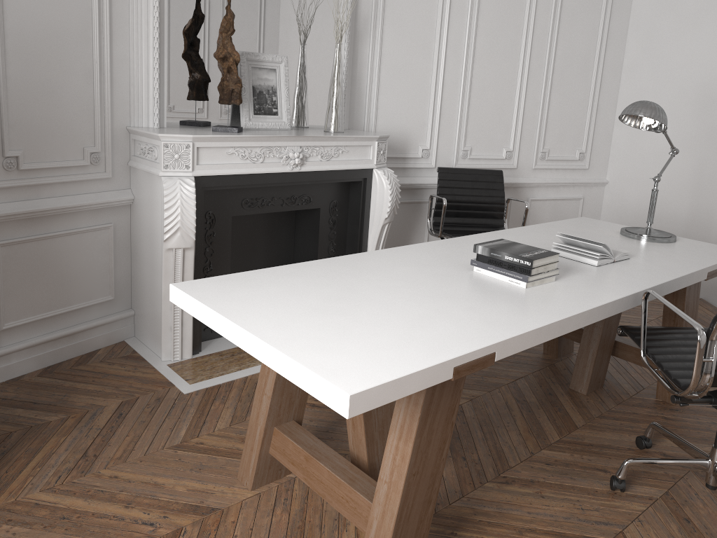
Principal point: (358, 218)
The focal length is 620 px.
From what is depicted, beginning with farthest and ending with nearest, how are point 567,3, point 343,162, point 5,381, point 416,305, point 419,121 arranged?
point 567,3, point 419,121, point 343,162, point 5,381, point 416,305

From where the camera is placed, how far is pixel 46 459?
7.48 feet

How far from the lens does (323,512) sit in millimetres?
2092

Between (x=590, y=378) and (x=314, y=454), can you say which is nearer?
(x=314, y=454)

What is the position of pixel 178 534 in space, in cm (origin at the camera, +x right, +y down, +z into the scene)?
(-57, 99, 195)

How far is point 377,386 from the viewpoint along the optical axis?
1.41 meters

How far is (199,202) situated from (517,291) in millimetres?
1647

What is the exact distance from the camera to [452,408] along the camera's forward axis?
1767 millimetres

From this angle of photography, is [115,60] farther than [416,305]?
Yes

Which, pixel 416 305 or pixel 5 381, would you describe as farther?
pixel 5 381

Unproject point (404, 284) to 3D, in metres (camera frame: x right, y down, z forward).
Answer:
(0.16, 0.23, 2.16)

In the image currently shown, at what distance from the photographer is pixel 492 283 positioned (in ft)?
7.38

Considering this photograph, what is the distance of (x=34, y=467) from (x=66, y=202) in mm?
1221

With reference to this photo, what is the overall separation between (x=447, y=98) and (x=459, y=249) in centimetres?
200

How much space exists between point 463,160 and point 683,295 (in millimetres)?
2077

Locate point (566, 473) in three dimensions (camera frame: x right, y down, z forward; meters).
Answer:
(0.81, 0.99, 2.40)

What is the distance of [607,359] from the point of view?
10.3ft

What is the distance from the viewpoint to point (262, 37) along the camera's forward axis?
11.7 feet

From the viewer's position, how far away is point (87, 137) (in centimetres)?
300

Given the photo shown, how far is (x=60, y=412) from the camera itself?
2.60 m

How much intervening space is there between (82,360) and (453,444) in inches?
72.9

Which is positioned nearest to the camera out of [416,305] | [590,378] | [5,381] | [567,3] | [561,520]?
[416,305]

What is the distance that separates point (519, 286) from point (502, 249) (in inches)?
6.6
